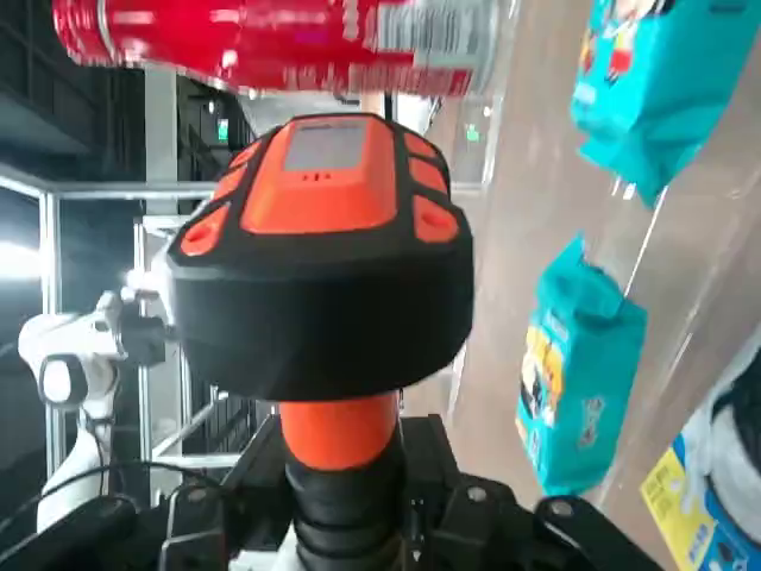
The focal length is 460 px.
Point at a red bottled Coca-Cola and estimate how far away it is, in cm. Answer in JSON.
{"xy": [287, 41], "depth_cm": 19.1}
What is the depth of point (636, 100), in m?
0.142
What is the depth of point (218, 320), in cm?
7.3
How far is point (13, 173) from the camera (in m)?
1.347
